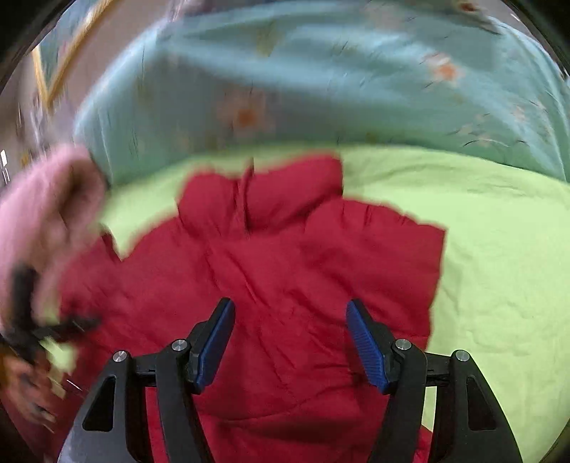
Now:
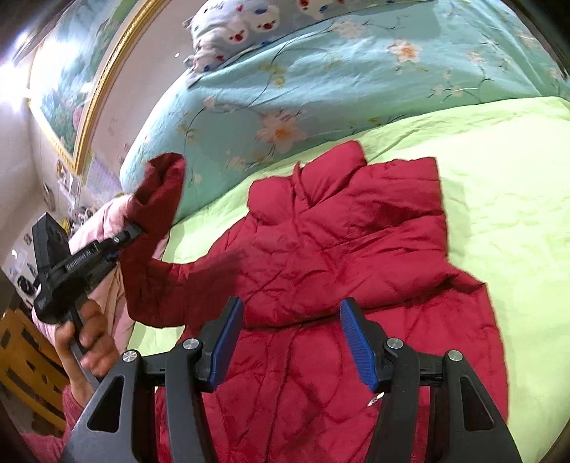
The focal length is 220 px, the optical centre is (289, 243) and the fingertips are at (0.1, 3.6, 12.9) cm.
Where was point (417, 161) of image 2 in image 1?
[420, 228]
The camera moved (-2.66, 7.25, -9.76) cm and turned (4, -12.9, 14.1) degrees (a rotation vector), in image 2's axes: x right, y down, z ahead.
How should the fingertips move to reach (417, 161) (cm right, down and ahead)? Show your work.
Same point in image 1: (420, 228)
Lens distortion: too large to triangulate
Depth ≈ 24.1 cm
Right of the camera ≈ 17.1 cm
Down from the camera ≈ -10.9 cm
From the fingertips = (right, down, depth) - fingertips = (17.1, -10.9, 24.1) - (0.1, 3.6, 12.9) = (17.0, -14.5, 11.2) cm
Would closing now pinch that exact spot? no
